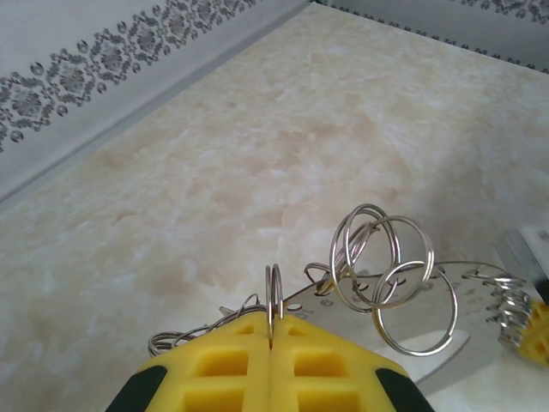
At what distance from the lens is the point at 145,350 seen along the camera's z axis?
0.290m

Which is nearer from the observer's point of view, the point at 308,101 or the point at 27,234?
the point at 27,234

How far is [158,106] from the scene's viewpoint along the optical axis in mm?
495

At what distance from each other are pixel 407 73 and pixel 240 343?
0.580m

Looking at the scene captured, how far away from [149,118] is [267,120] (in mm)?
167

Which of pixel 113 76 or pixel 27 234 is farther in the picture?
pixel 113 76

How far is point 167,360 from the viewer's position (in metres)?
0.067

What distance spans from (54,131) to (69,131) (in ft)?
0.065

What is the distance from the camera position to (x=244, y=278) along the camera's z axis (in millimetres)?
331

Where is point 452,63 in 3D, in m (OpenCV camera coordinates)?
(0.310, -0.246, 0.563)

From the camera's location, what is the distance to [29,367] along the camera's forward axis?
282 mm

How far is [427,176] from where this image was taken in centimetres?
41.1

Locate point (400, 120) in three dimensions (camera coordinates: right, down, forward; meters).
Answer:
(0.185, -0.124, 0.473)

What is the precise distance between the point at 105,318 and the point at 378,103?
446mm

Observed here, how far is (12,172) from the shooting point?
1.321 feet

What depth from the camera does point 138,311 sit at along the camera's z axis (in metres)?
0.311

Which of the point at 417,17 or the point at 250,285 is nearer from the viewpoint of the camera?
the point at 250,285
